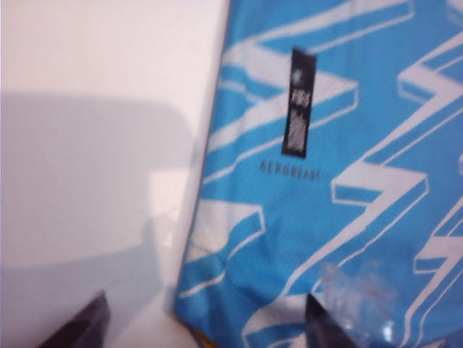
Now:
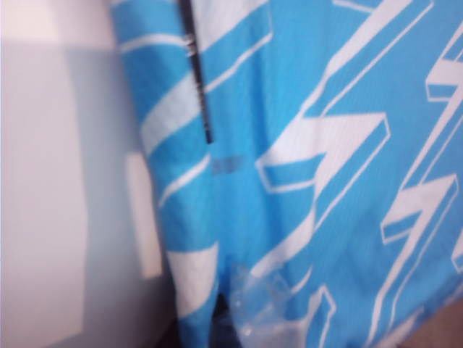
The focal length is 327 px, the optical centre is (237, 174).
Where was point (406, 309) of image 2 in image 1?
[424, 332]
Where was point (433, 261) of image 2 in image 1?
[450, 303]
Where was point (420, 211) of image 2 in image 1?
[444, 257]
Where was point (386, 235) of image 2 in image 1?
[417, 268]
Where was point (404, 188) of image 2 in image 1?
[435, 235]
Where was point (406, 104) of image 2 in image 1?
[443, 172]
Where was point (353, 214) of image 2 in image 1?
[394, 242]
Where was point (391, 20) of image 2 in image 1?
[438, 111]
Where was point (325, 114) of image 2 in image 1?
[386, 166]
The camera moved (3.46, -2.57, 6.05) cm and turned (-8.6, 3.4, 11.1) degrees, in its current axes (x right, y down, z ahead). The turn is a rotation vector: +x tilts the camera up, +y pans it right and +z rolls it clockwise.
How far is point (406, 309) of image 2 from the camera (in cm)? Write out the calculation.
Match in image 1: (424, 332)
Lens distortion: small
Without the rotation = (424, 332) rotated by (8.6, -3.4, -11.1) degrees = (411, 238)
Shift in y = 238 - 309 = -71 px
Pixels from centre = 238 - 174 = 64 px
Depth = (focal length · move down - pixels from centre · move ahead) / shift = (327 · (-2.57) - 64 · 6.05) / (-71) = (-840.39 - 387.2) / (-71) = -1227.59 / (-71) = 17.3 cm
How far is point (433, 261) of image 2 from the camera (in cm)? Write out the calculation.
Match in image 1: (450, 303)
Lens distortion: small
Without the rotation = (450, 303) rotated by (8.6, -3.4, -11.1) degrees = (431, 208)
Shift in y = 208 - 261 = -53 px
Pixels from centre = 208 - 174 = 34 px
Depth = (focal length · move down - pixels from centre · move ahead) / shift = (327 · (-2.57) - 34 · 6.05) / (-53) = (-840.39 - 205.7) / (-53) = -1046.09 / (-53) = 19.7 cm
